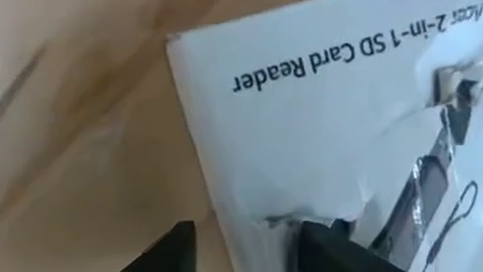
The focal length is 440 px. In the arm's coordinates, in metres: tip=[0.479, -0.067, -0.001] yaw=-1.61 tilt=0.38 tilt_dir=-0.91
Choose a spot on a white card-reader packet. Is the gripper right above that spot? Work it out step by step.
White card-reader packet: at (365, 147)
Going straight down, the gripper lands at: (256, 244)
Error right in the image ≈ 0.022 m
Error up in the image ≈ 0.025 m
Image right, in the arm's axes = (cos(yaw), sin(yaw)) = (cos(-1.61), sin(-1.61)) = (-0.039, -0.999)
Image up, in the arm's axes = (-sin(yaw), cos(yaw)) = (0.999, -0.039)
Move = error right × image right + error up × image up = 0.022 × (-0.039, -0.999) + 0.025 × (0.999, -0.039) = (0.024, -0.023) m
New position = tip + move = (0.479, -0.067) + (0.024, -0.023) = (0.503, -0.090) m
Distance to move = √(0.024² + (-0.023)²) = 0.033 m
Lined up (within 0.02 m)? 0.033 ≥ 0.02, so no
